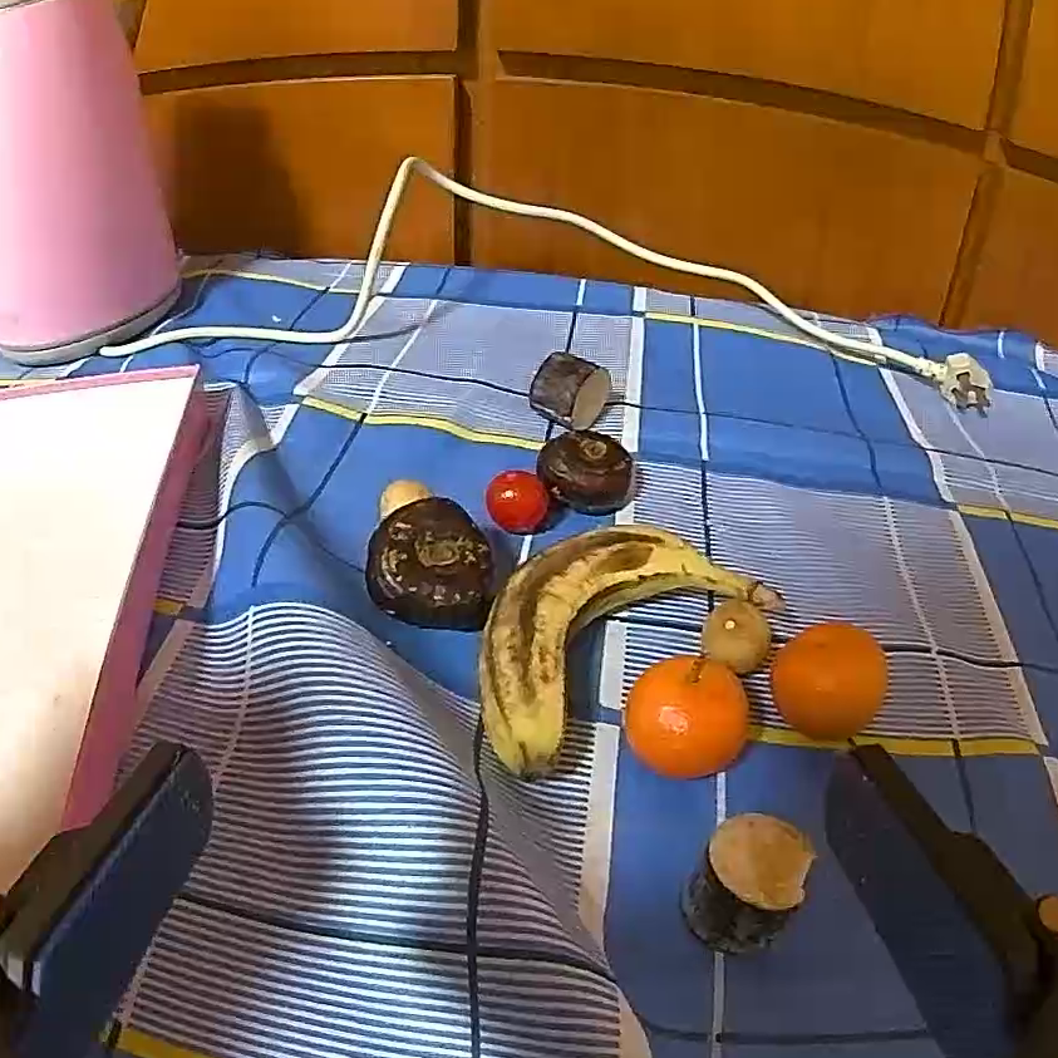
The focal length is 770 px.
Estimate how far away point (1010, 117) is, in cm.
42.2
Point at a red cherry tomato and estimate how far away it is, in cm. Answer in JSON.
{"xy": [515, 498], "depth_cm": 31.9}
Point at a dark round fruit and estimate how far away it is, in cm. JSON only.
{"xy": [584, 470], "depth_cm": 33.3}
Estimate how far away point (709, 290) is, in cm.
52.6
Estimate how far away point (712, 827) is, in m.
0.219
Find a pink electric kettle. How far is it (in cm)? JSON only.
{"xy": [54, 198], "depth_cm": 37.4}
